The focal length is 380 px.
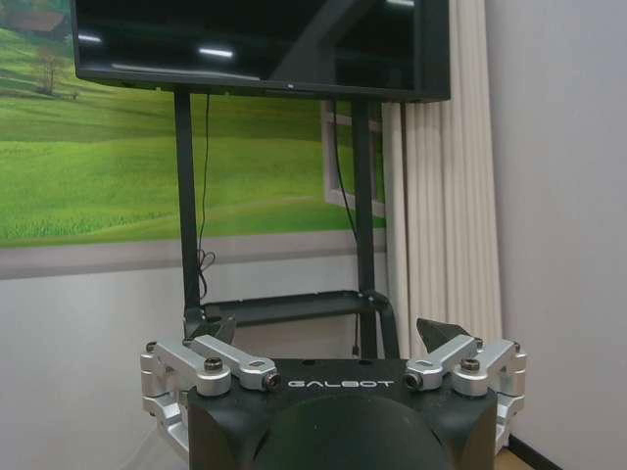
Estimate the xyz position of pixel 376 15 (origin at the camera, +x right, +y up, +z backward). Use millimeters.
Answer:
(181, 599, -1020)

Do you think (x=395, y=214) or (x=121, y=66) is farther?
(x=395, y=214)

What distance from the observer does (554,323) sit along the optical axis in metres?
1.117

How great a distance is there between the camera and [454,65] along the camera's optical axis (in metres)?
1.202

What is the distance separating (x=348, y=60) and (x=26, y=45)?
862 millimetres

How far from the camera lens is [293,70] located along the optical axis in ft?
3.164

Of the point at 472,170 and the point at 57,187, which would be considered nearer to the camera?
the point at 57,187

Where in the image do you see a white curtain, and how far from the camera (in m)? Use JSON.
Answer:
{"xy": [431, 176], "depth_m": 1.197}

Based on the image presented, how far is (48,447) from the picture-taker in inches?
42.34

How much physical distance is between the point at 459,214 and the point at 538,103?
0.390 m

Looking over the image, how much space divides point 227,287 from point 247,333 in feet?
0.513

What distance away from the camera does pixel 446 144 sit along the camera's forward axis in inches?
47.43

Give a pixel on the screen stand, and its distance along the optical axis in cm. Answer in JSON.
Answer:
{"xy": [285, 308], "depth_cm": 102.0}

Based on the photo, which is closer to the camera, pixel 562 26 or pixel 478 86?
pixel 562 26

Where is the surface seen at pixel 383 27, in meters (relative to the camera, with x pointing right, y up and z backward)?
(0.201, 0.569, -1.028)

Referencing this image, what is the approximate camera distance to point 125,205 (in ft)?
3.609

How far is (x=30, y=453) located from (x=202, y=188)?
88.6cm

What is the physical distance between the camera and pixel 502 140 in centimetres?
124.7

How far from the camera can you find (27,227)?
3.406ft
